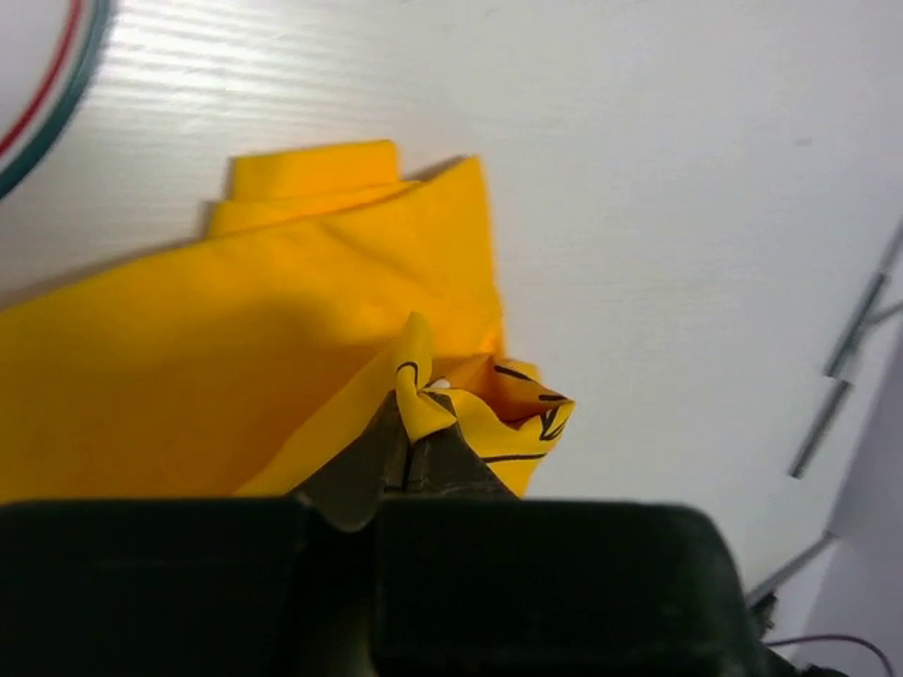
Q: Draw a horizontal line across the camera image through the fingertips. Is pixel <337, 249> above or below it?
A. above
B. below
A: A
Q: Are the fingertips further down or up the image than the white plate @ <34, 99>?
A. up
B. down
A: B
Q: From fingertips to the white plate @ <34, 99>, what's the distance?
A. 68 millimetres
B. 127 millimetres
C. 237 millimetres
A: B
